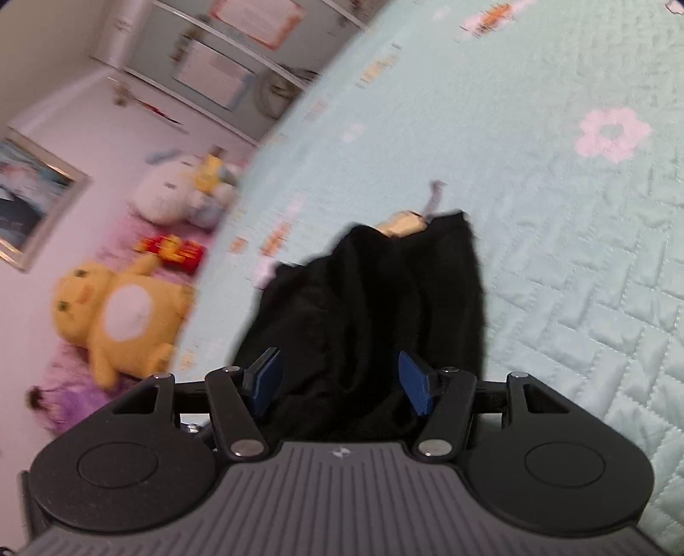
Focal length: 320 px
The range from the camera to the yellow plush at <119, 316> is 934 mm.
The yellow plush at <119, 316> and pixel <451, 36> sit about 1228 mm from each other.
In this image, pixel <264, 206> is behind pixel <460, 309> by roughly 613 mm.
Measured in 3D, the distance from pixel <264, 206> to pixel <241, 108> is 2065 mm.
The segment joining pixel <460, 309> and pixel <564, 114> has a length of 156 mm.
